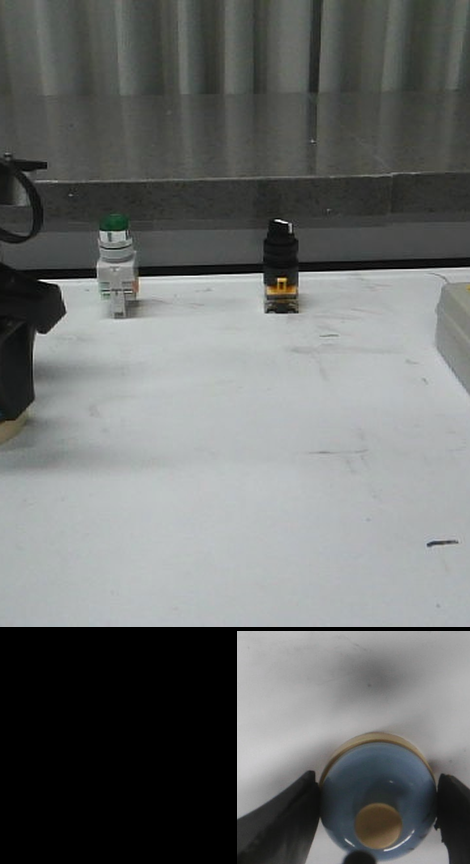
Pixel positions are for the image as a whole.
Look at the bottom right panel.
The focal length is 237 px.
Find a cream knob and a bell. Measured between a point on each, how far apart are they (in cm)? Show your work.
Cream knob: at (378, 825), depth ≈ 9.3 cm
Bell: at (378, 798), depth ≈ 9.8 cm
Gap across the image ≈ 0.9 cm
Depth gap = 9.8 − 9.3 = 0.5 cm
Total distance = √(gap across the image² + depth gap²) = √(0.9² + 0.5²) = 1.0 cm
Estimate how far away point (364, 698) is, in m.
0.128
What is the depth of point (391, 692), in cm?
12.8
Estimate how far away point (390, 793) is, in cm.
9.9
